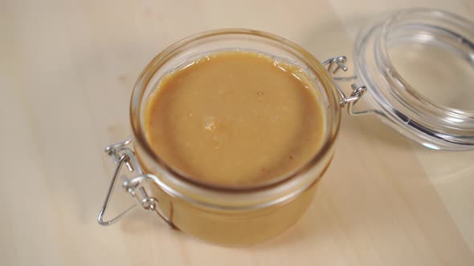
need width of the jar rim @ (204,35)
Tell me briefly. About 8.2 centimeters.
